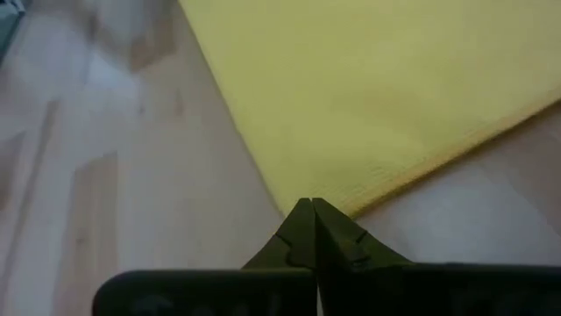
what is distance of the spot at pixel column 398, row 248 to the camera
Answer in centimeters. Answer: 10.8
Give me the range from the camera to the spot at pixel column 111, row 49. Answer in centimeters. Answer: 26.9
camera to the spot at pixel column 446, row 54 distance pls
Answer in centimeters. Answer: 14.0
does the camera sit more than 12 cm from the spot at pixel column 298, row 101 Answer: yes
